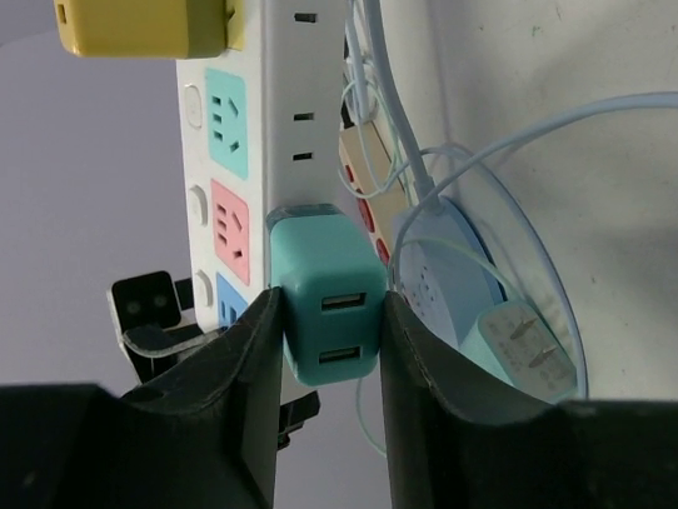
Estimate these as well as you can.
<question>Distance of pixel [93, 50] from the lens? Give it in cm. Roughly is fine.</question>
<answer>13</answer>
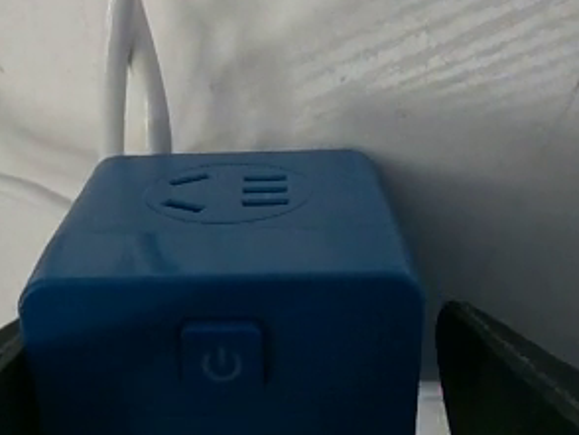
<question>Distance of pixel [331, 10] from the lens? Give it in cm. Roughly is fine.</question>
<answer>16</answer>
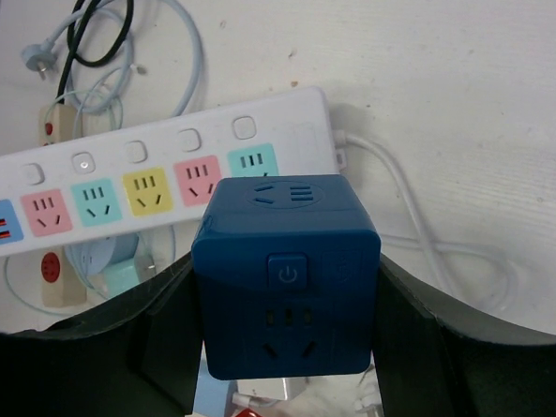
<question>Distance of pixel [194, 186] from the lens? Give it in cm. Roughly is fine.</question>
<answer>27</answer>
